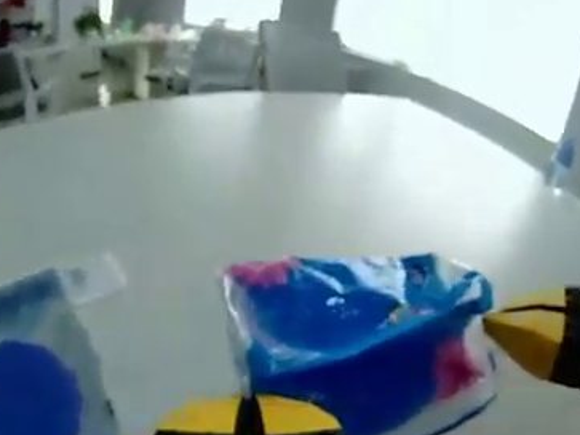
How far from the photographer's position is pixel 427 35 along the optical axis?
179.6cm

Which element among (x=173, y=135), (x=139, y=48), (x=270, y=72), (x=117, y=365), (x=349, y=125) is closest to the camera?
(x=117, y=365)

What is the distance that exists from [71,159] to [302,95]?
0.825m

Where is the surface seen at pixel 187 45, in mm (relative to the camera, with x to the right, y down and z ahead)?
(-842, -1535, 2620)

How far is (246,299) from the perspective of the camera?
0.139 meters

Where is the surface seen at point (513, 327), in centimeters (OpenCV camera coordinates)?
(10.8, 4.7, 13.0)

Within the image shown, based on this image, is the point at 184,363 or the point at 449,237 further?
the point at 449,237

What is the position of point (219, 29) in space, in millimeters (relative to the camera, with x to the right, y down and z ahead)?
(-444, -1324, 2078)

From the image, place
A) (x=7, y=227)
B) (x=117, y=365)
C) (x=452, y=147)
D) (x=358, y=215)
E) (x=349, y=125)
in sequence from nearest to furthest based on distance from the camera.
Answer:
(x=117, y=365) < (x=7, y=227) < (x=358, y=215) < (x=349, y=125) < (x=452, y=147)

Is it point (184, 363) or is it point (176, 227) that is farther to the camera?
point (176, 227)

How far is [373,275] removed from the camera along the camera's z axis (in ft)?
0.529

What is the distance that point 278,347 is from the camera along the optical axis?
0.399ft

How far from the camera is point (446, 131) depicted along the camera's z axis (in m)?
1.197

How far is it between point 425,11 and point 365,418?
2.302 m

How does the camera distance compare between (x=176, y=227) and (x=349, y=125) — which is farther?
(x=349, y=125)

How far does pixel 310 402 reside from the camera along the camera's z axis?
10.9cm

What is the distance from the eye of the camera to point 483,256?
1.493 feet

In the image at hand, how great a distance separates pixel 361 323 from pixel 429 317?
0.101ft

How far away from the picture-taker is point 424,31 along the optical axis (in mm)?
1799

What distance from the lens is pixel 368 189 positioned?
55.0 cm

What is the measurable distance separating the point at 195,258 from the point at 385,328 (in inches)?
9.33

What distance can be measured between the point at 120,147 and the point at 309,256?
0.377 metres

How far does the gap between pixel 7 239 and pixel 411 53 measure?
2262 mm
